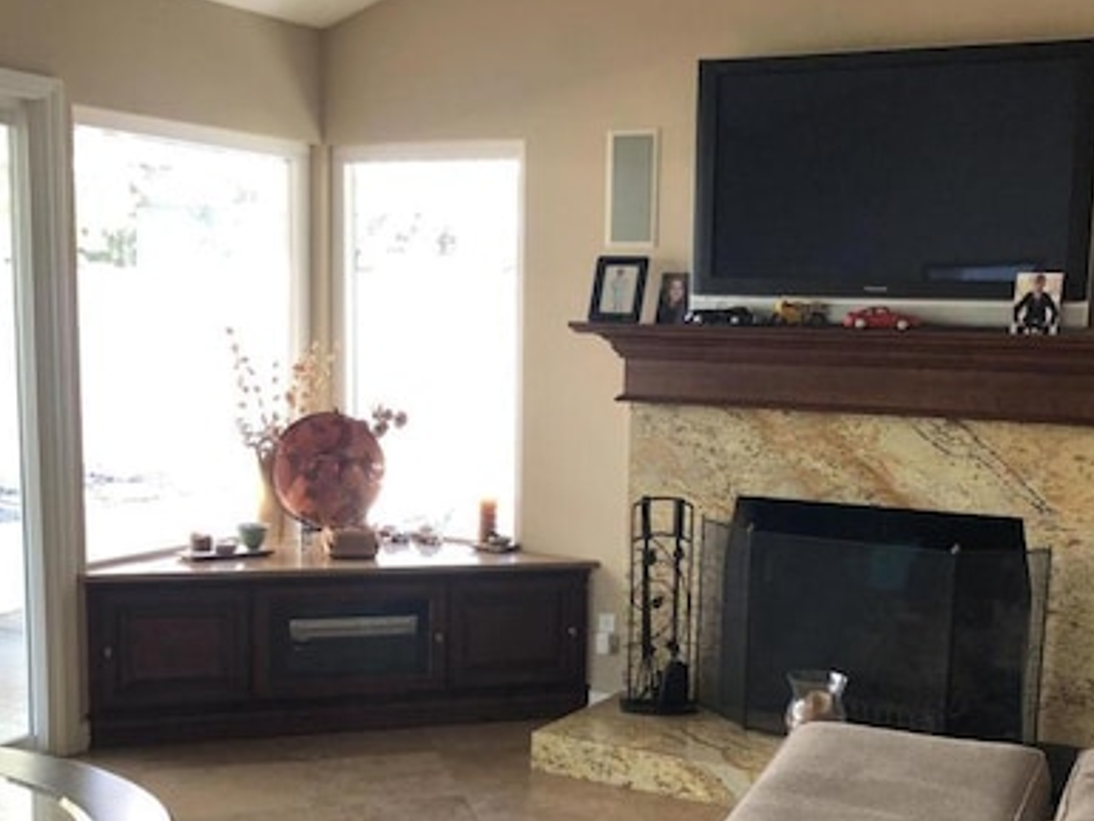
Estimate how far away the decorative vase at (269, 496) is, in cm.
553.1
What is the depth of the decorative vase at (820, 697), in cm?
456.2
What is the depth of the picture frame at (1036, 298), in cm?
444.1
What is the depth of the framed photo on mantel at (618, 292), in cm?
519.9
